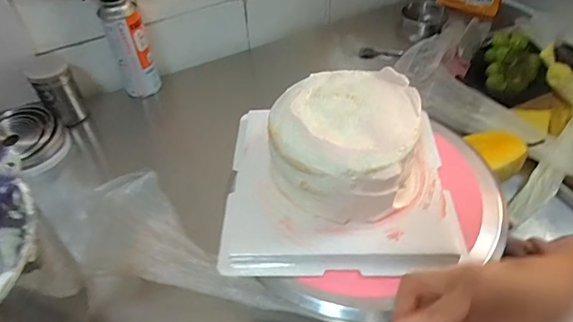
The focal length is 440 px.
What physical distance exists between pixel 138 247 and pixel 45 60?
0.413 m

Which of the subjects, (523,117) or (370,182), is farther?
(523,117)

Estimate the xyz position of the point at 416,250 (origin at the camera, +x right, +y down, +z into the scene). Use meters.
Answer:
(0.120, 0.082, 0.408)

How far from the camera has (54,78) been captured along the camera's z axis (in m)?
0.716

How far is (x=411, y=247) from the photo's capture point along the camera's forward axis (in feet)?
1.344

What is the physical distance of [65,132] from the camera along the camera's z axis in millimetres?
753

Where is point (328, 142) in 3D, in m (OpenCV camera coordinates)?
(0.037, -0.016, 0.387)

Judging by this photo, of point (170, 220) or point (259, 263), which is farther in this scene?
point (170, 220)

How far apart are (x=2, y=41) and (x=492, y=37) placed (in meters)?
0.833

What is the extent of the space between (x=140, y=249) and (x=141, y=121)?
0.402 m

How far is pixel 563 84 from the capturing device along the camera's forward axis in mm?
717

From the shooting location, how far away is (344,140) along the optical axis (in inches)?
15.31

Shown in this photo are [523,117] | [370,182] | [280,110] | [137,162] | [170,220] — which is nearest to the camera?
[370,182]

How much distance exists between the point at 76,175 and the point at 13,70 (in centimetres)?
21.1

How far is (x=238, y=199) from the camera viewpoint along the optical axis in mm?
472

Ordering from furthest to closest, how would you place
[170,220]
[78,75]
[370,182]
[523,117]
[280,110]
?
[78,75]
[523,117]
[170,220]
[280,110]
[370,182]

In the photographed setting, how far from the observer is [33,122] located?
0.710 meters

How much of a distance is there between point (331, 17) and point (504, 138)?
0.451m

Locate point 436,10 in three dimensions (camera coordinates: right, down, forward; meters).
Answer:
(0.321, -0.321, 0.944)

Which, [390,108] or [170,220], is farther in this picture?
[170,220]

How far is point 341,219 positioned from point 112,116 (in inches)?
23.26

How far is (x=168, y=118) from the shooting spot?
2.970 feet

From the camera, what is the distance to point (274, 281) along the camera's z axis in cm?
40.9
